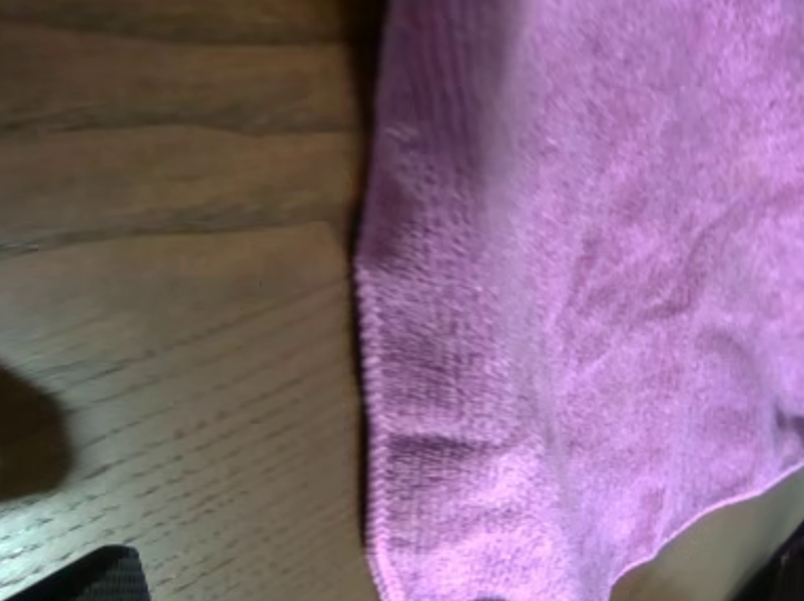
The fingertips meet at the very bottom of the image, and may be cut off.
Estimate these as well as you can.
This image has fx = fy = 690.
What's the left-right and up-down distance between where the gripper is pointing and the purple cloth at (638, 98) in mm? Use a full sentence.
To point right at the purple cloth, I need to shift 45 mm to the right and 51 mm up.
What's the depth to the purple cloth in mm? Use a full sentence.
Seen from the camera, the purple cloth lies at a depth of 161 mm.
